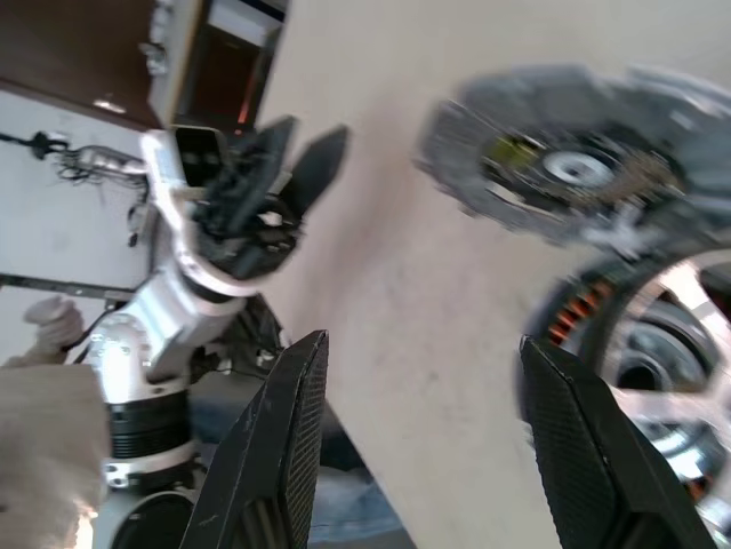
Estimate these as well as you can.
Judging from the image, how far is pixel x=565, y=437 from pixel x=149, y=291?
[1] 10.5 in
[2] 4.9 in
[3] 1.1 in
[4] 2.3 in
[1] 10.5 in

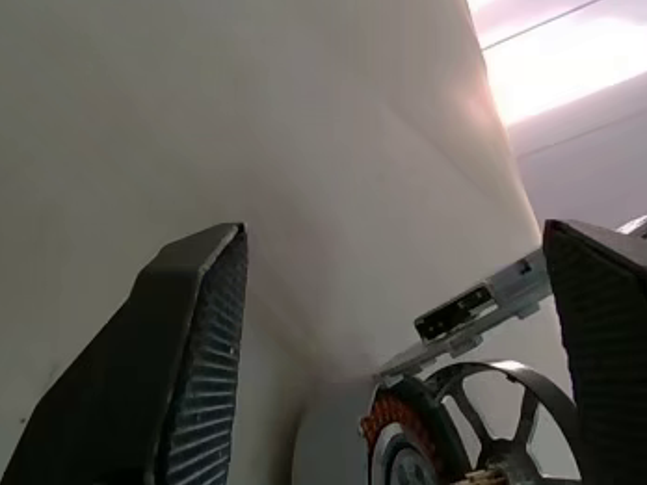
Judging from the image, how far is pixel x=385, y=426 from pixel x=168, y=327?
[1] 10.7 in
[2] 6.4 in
[2] 6.4 in

